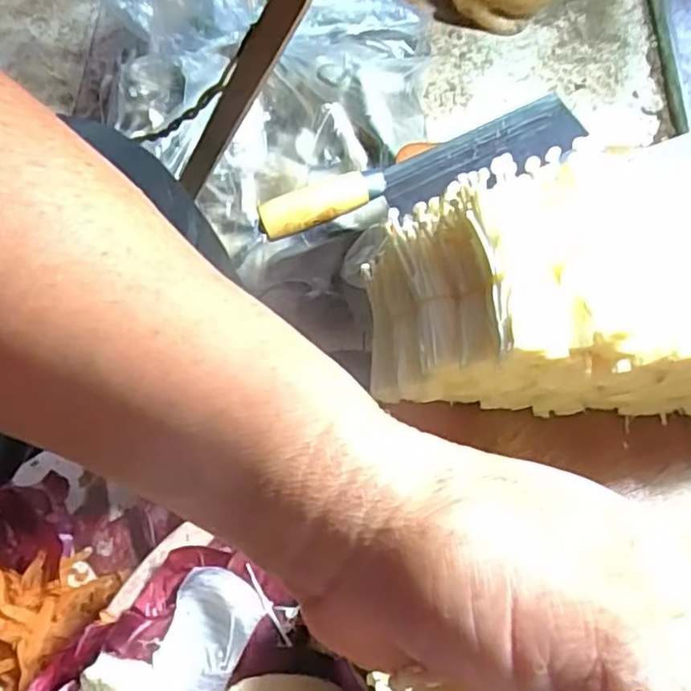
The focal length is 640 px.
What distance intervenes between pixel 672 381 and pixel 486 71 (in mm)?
689

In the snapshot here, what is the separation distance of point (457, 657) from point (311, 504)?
0.148 ft

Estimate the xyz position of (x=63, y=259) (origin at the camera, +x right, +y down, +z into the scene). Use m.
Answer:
(-0.073, -0.022, 0.164)

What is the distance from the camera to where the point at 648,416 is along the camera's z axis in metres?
0.407

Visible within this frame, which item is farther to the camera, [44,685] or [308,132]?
[308,132]

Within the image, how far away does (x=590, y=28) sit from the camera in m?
0.924

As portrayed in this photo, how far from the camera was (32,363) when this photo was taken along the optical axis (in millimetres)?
165

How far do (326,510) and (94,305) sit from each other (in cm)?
7.8

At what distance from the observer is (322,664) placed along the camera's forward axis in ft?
1.427

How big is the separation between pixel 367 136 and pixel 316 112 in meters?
0.056

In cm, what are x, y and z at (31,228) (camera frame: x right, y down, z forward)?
(-8.2, -3.0, 16.5)

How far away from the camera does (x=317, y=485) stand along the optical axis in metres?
0.148

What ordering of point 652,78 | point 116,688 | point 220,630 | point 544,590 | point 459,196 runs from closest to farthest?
point 544,590
point 459,196
point 116,688
point 220,630
point 652,78

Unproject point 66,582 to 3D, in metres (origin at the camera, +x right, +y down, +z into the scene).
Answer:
(-0.280, 0.237, 0.637)

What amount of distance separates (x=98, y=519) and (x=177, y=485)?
1.822 ft

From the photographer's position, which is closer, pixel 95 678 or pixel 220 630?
pixel 95 678

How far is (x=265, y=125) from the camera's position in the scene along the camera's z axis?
0.663m

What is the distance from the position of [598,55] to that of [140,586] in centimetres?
89.0

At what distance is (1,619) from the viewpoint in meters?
0.601

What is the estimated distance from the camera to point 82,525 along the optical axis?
656mm

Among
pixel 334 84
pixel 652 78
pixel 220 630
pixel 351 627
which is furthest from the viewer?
pixel 652 78

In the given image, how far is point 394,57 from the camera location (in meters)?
0.649

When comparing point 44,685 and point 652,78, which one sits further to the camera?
point 652,78
